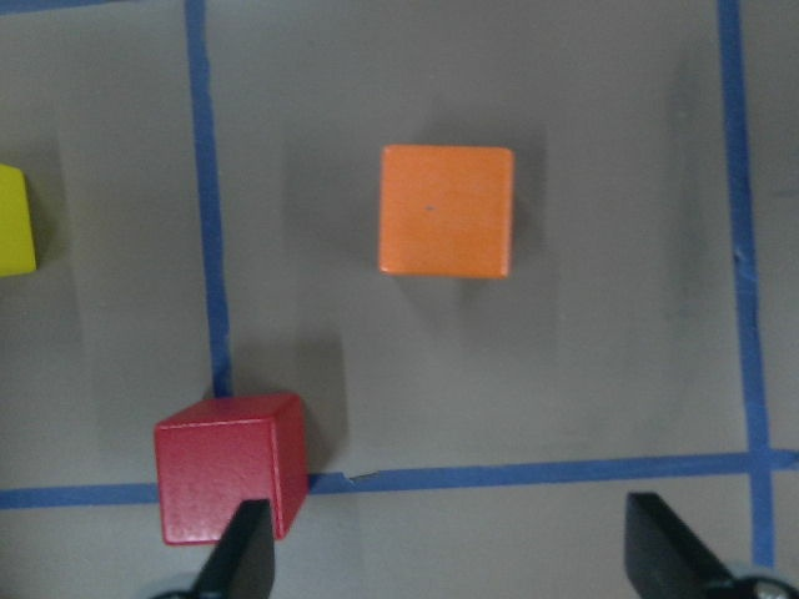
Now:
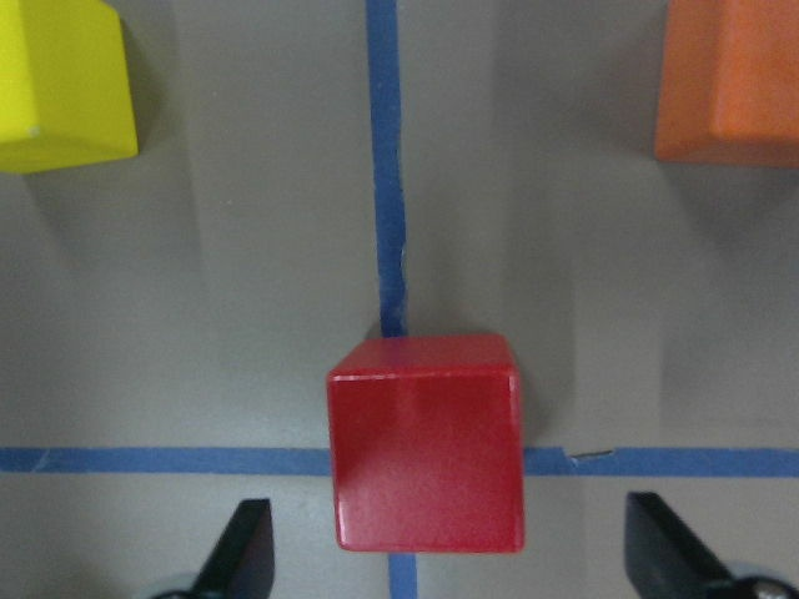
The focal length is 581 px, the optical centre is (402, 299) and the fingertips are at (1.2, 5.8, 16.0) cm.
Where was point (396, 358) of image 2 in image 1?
[209, 412]
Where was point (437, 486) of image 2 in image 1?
[230, 498]
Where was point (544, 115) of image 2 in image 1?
[317, 244]
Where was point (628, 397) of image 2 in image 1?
[385, 434]
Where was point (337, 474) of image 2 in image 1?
[162, 493]
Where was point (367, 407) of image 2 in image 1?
[181, 447]
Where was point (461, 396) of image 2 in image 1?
[242, 436]
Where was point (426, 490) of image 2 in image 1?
[223, 502]
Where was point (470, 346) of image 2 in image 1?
[265, 402]
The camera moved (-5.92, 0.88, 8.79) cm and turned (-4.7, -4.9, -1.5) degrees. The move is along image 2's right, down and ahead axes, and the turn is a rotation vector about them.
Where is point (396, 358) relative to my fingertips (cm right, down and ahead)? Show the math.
In image 1: (209, 412)
Lens distortion: small
With the camera's turn undone = (209, 412) rotated by (4.7, 4.9, 1.5) degrees = (263, 357)
Shift in x = 263 − 396 = -133 px
Pixels from centre = 263 − 402 = -139 px
Depth = (focal length × move right − pixels from centre × move ahead) ÷ shift = (581 × (-5.92) − (-139) × 8.79) ÷ (-133) = (-3439.52 − (-1221.81)) ÷ (-133) = -2217.71 ÷ (-133) = 16.7 cm
Right of the camera = (x − centre x) × depth ÷ focal length = (396 − 402) × 16.7 ÷ 581 = -0.2 cm
Down from the camera = (y − centre y) × depth ÷ focal length = (358 − 299) × 16.7 ÷ 581 = 1.7 cm
Offset = (right, down, depth) − fingertips = (-0.2, 1.7, 16.7) − (1.2, 5.8, 16.0) = (-1.4, -4.1, 0.7) cm
Between the fingers? no
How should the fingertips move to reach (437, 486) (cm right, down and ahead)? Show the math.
In image 1: (230, 498)
Lens distortion: small
With the camera's turn undone = (230, 498) rotated by (4.7, 4.9, 1.5) degrees = (282, 439)
Shift in x = 282 − 437 = -155 px
Pixels from centre = 282 − 402 = -120 px
Depth = (focal length × move right − pixels from centre × move ahead) ÷ shift = (581 × (-5.92) − (-120) × 8.79) ÷ (-155) = (-3439.52 − (-1054.8)) ÷ (-155) = -2384.72 ÷ (-155) = 15.4 cm
Right of the camera = (x − centre x) × depth ÷ focal length = (437 − 402) × 15.4 ÷ 581 = 0.9 cm
Down from the camera = (y − centre y) × depth ÷ focal length = (486 − 299) × 15.4 ÷ 581 = 5.0 cm
Offset = (right, down, depth) − fingertips = (0.9, 5.0, 15.4) − (1.2, 5.8, 16.0) = (-0.3, -0.8, -0.6) cm
Between the fingers? yes
